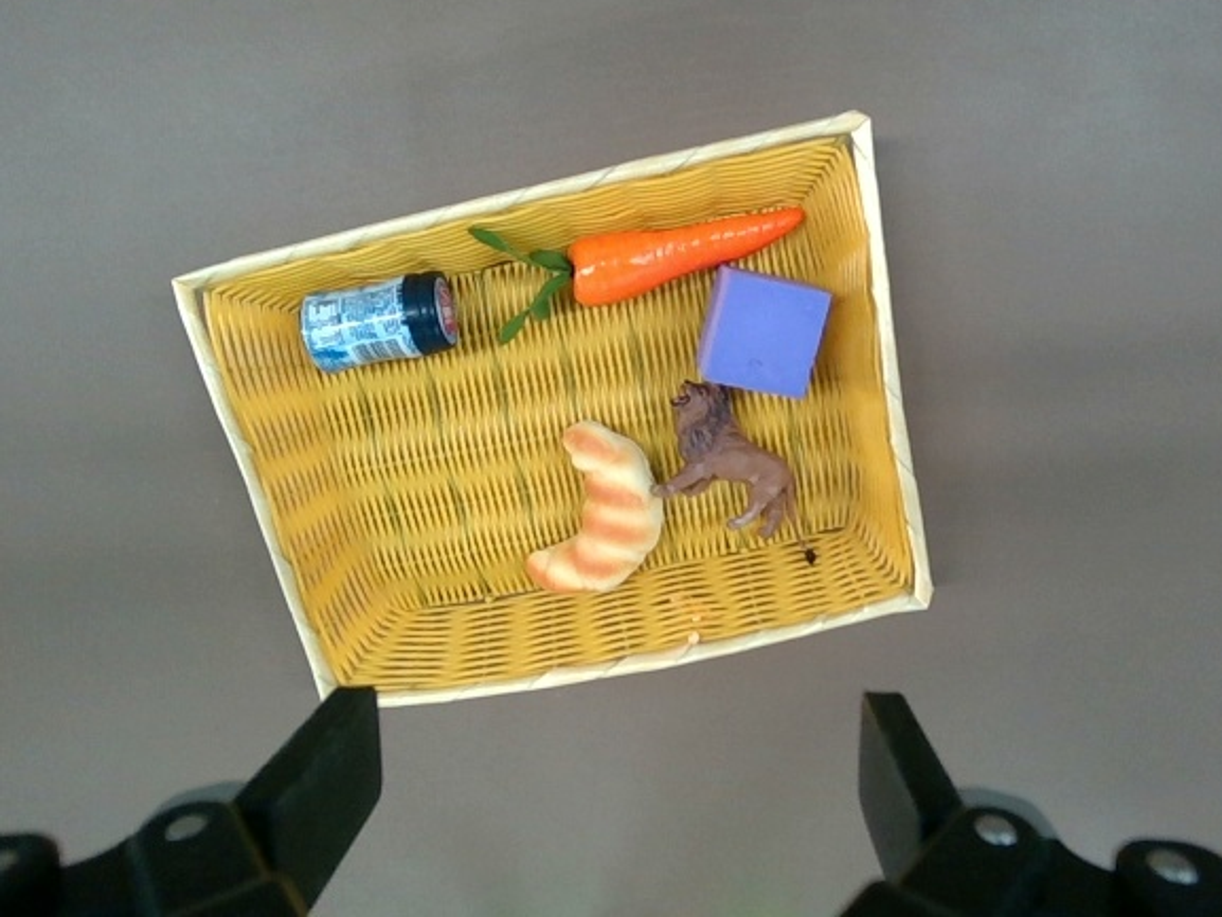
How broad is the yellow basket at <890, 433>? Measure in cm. 38.5
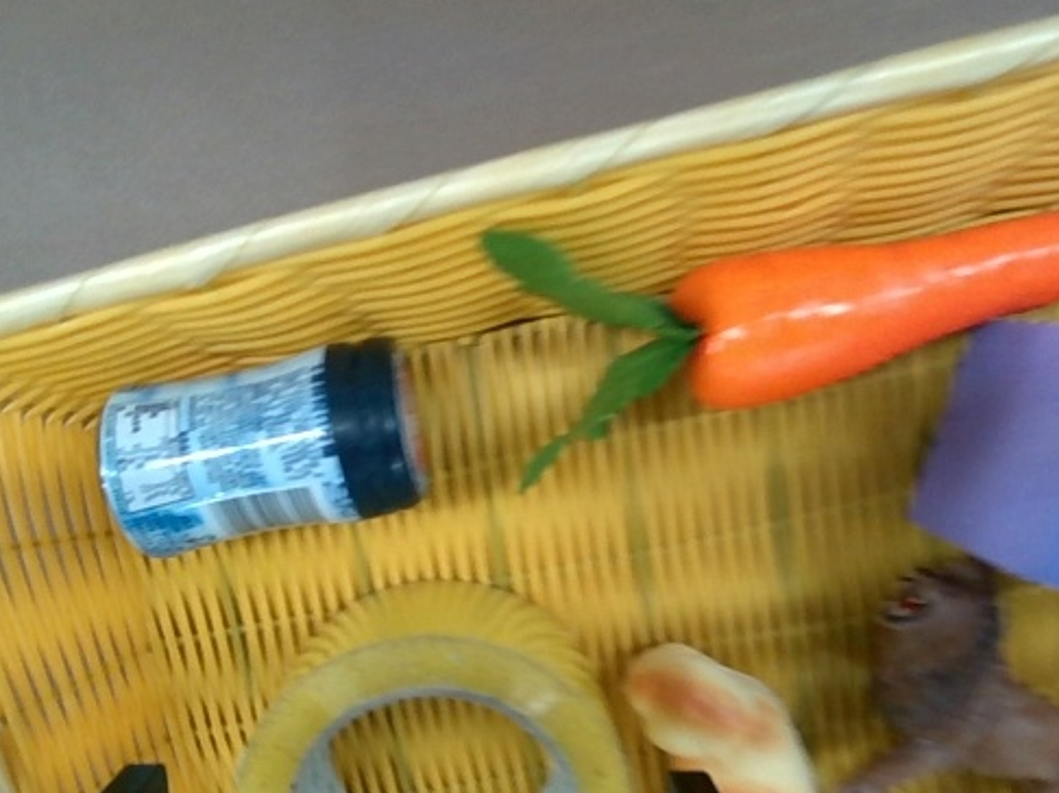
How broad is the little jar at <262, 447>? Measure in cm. 4.1
